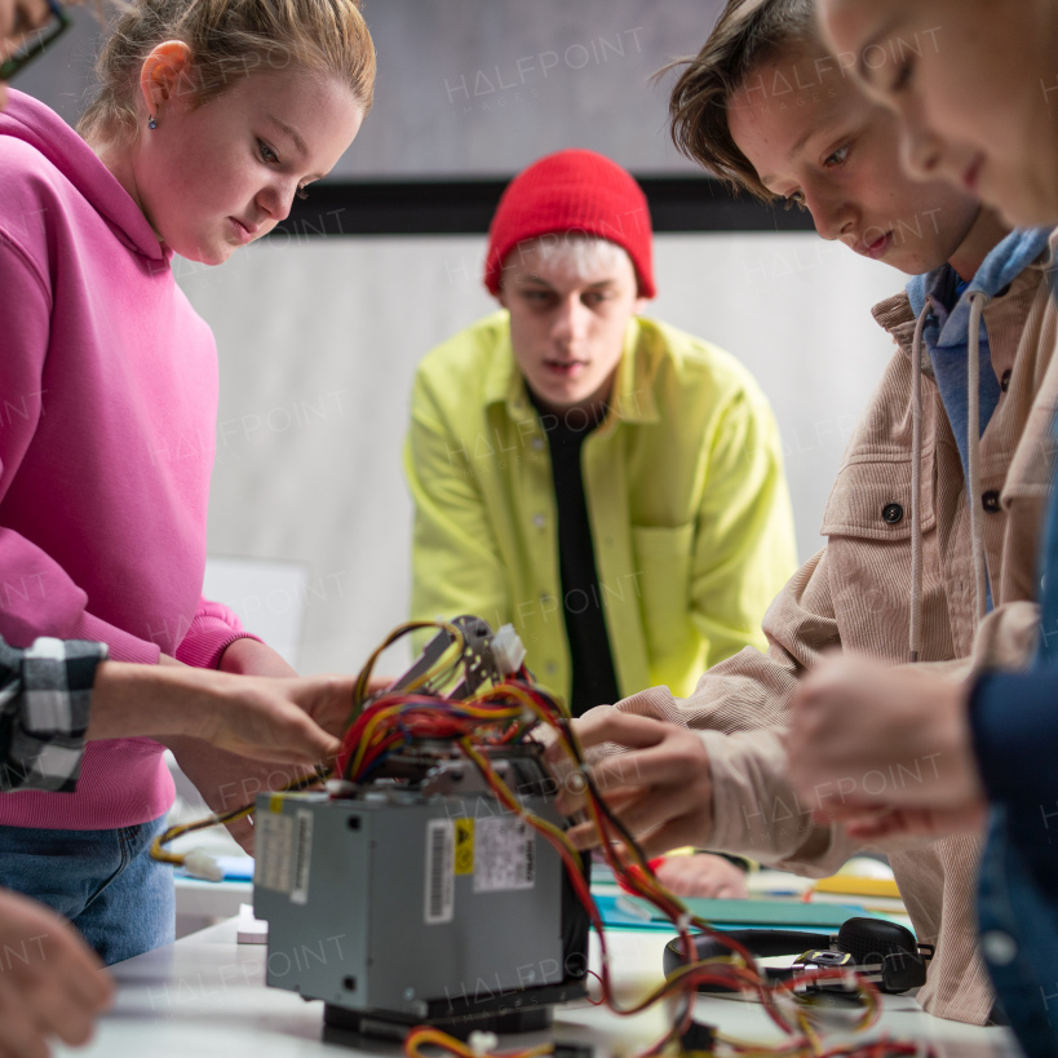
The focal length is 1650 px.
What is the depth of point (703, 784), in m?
0.923
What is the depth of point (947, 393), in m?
1.006
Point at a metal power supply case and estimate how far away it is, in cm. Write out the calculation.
Pixel: (416, 908)
Opposite edges: (257, 872), (584, 948)
Size in pixels = √((584 − 257)² + (948 − 872)²) = 336 px
Real size ≈ 16.6 cm
Distance = focal length × real size ÷ size in pixels = 1650 × 16.6 ÷ 336 = 81.5 cm
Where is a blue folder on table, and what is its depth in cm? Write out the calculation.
Pixel: (730, 915)
Opposite edges: (597, 912), (895, 919)
Size in pixels = √((895 − 597)² + (919 − 912)²) = 298 px
Real size ≈ 22.4 cm
Distance = focal length × real size ÷ size in pixels = 1650 × 22.4 ÷ 298 = 124.0 cm
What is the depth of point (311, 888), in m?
0.815
